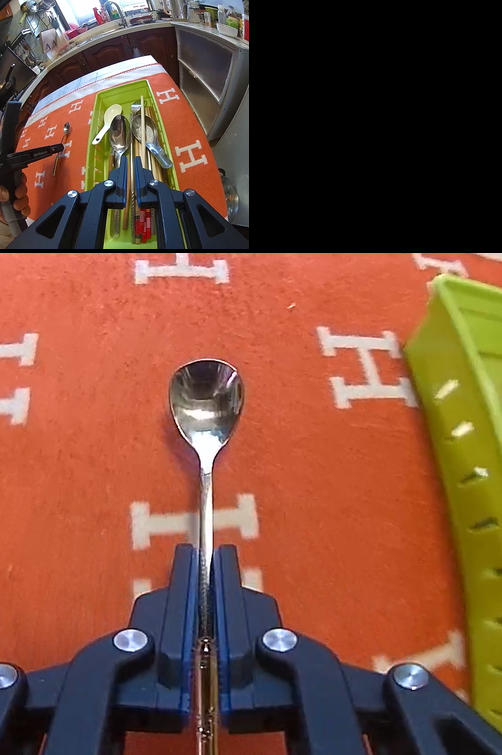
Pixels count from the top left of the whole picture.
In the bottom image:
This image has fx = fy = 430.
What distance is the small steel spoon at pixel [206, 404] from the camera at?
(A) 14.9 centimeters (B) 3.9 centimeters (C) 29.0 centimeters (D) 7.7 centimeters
(A)
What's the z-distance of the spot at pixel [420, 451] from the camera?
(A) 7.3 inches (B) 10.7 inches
(A)
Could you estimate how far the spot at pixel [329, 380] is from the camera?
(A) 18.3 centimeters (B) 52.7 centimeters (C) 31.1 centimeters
(A)
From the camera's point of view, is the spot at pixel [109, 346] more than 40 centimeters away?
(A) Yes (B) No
(B)
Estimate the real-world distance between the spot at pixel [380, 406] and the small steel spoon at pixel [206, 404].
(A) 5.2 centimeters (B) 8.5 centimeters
(B)
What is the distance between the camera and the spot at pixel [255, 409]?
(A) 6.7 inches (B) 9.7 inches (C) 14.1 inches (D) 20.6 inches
(A)
